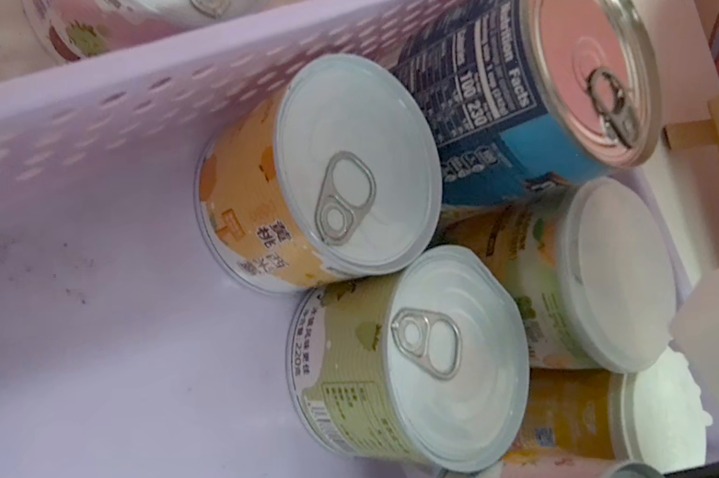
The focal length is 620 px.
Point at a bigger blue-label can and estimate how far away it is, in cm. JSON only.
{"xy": [541, 109], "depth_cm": 20.8}
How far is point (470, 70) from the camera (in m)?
0.223
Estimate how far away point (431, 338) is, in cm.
21.9
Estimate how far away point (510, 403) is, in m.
0.234
